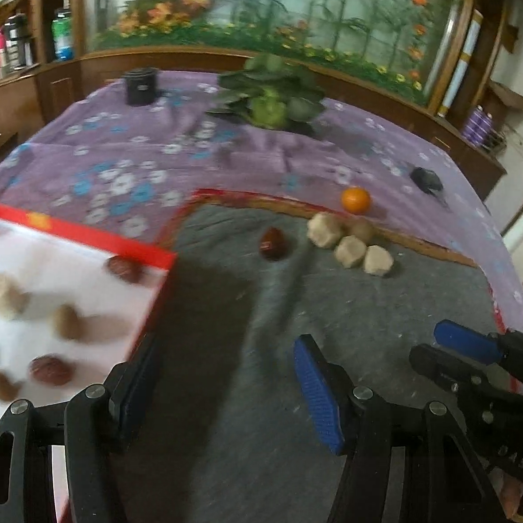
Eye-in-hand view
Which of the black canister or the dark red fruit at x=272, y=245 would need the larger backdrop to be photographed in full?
The black canister
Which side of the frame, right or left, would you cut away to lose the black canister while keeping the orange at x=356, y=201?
Left
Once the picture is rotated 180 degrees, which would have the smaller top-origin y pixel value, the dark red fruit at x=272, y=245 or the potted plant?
The dark red fruit
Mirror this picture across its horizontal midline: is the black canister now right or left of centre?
Left
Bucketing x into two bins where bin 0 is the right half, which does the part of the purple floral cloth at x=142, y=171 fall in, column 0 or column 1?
Column 1
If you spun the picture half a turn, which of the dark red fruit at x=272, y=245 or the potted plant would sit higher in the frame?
The dark red fruit
